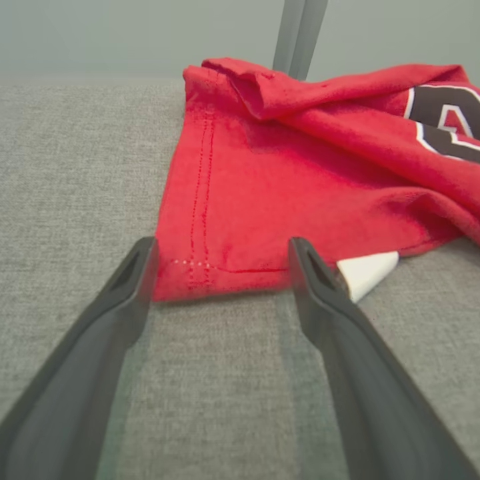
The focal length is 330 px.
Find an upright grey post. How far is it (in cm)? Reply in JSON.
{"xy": [297, 36], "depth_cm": 50.9}
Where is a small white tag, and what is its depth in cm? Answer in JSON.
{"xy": [366, 273], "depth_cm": 10.4}
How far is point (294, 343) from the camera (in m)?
0.10
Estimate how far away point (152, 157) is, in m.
0.16
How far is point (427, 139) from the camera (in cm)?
14.6
